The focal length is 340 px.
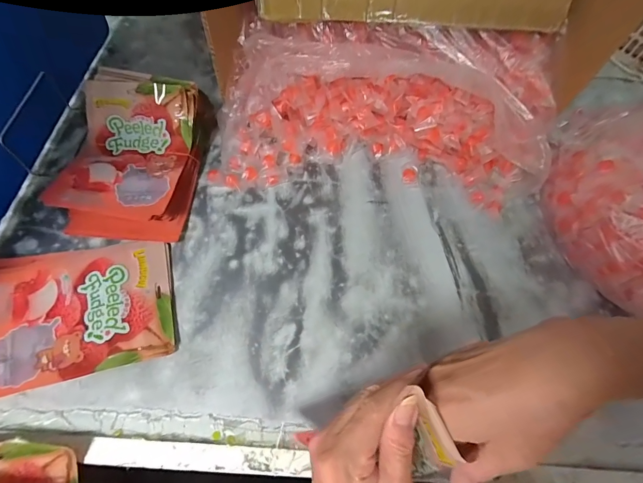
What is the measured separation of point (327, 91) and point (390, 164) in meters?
0.156

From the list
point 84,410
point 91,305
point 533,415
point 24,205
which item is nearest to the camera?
point 533,415

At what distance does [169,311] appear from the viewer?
0.426m

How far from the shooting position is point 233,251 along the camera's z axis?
478 mm

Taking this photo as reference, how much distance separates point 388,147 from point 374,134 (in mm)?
34

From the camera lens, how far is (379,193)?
54.3 centimetres

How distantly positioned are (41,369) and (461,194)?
0.614m

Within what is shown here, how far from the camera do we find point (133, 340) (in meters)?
0.399

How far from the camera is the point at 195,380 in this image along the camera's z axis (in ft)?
1.303

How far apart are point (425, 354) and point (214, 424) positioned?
0.265m

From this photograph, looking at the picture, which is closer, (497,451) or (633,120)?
(497,451)

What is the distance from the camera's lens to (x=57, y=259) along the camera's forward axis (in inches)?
17.80

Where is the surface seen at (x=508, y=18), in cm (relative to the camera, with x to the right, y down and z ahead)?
(27.2, -32.3, 48.9)

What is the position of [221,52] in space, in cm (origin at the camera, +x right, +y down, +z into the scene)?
(-14.0, -26.6, 47.4)

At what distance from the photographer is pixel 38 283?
1.429 feet

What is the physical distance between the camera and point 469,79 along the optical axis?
1.593 ft

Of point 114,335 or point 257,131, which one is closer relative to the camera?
point 114,335

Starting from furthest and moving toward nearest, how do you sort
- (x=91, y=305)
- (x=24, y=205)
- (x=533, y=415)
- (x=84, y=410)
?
1. (x=24, y=205)
2. (x=91, y=305)
3. (x=84, y=410)
4. (x=533, y=415)

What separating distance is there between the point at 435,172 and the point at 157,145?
44.9 centimetres

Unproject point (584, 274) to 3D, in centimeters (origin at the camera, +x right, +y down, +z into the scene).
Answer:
(37.5, 4.7, 48.1)

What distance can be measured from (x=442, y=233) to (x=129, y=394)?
46.4 cm

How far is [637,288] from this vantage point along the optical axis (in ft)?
1.354

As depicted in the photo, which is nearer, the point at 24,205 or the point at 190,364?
the point at 190,364
